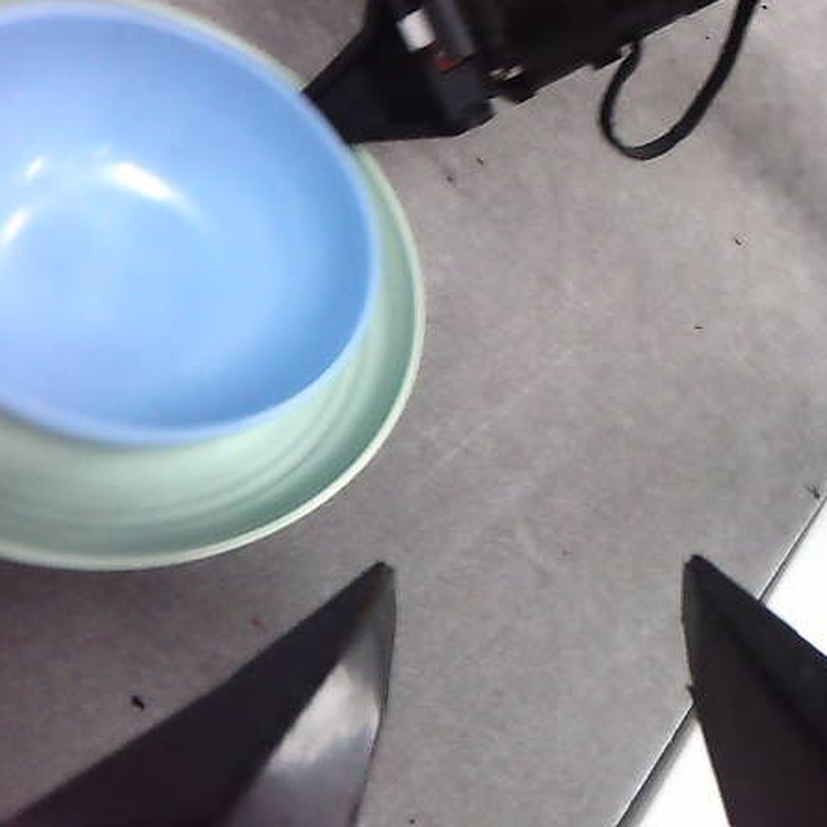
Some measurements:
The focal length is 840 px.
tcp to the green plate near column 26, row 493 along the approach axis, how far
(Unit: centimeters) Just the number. 11.9
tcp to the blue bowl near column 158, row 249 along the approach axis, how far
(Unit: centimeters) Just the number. 18.8
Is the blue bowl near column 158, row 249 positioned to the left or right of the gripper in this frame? left
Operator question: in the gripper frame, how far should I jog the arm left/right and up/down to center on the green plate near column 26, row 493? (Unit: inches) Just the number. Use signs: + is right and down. -6.0, 1.9
